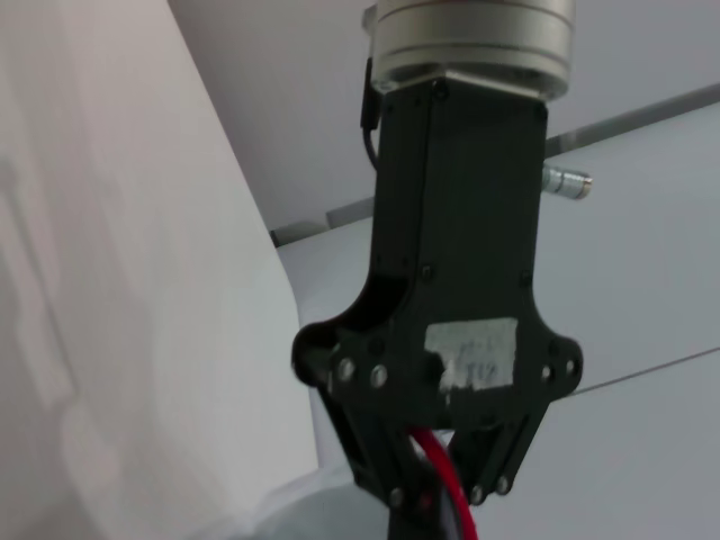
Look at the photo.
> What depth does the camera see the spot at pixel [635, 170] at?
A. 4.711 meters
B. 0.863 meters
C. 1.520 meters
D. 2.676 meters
B. 0.863 meters
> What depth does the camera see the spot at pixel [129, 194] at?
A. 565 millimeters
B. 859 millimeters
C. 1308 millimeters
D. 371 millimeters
D. 371 millimeters
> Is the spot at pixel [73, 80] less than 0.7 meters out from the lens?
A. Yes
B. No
A. Yes
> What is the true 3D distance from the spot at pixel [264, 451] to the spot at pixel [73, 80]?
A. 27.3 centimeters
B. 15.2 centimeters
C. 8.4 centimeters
A. 27.3 centimeters
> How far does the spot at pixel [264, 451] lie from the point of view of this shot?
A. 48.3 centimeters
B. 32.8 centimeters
A. 48.3 centimeters
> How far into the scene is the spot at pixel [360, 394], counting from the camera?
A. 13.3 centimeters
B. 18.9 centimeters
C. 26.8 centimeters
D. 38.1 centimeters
B. 18.9 centimeters
